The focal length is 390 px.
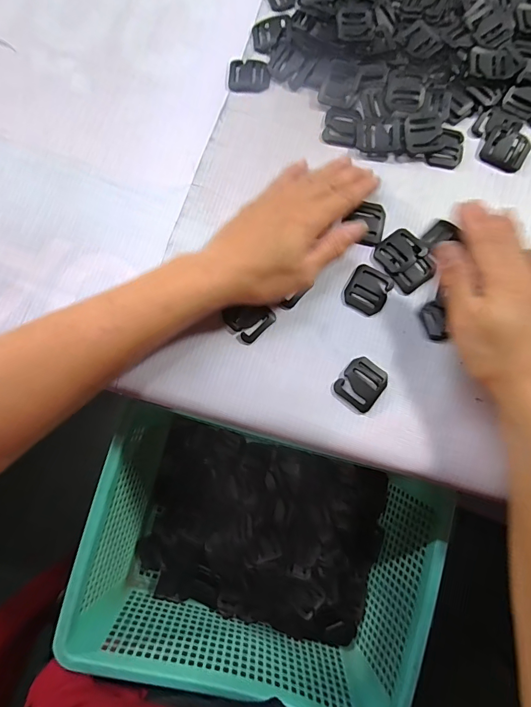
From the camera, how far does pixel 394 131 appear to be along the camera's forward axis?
12.71 inches

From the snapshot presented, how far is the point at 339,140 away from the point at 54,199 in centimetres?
23.6

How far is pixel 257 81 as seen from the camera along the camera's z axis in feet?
1.114

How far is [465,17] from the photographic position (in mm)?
334

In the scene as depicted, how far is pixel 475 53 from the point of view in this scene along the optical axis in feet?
1.067

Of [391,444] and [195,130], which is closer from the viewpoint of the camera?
[391,444]

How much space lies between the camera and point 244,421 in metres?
0.282

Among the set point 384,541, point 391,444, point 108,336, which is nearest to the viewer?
point 108,336

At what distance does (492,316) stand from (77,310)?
257 mm

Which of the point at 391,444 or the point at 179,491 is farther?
the point at 179,491

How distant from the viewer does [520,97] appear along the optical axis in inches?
12.87

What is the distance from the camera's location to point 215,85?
338 millimetres

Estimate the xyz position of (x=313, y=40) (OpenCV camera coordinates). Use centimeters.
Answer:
(4.0, -26.5, 33.4)

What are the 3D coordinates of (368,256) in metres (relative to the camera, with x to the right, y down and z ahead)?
(0.081, -0.076, 0.308)

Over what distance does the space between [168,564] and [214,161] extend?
39.2cm

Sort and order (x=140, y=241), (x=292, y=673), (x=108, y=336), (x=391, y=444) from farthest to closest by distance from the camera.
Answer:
(x=292, y=673), (x=140, y=241), (x=391, y=444), (x=108, y=336)

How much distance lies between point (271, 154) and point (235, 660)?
1.461 feet

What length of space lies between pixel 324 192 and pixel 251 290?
0.093 meters

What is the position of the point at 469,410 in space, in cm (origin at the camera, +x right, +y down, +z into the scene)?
(14.8, 4.1, 28.4)

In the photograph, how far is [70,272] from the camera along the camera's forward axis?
0.307m

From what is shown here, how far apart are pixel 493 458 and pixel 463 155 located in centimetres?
24.3

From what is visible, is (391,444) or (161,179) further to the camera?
(161,179)

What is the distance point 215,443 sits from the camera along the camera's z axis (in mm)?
427
